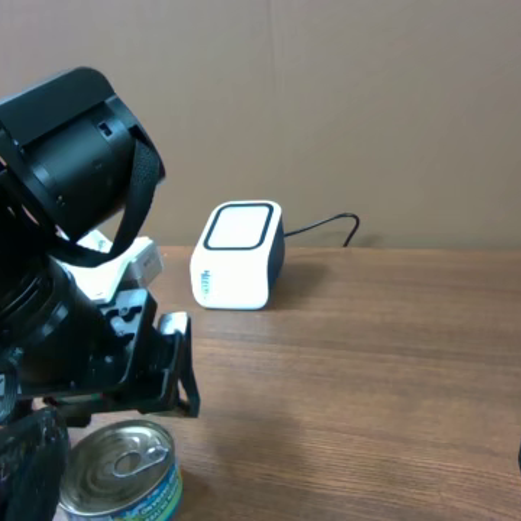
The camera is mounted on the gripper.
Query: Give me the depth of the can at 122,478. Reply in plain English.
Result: The can at 122,478 sits about 288 mm away.
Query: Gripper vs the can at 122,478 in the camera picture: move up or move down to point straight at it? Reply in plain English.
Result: Camera frame says down.
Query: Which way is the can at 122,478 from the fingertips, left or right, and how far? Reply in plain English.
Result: Best guess: 107 mm to the left.
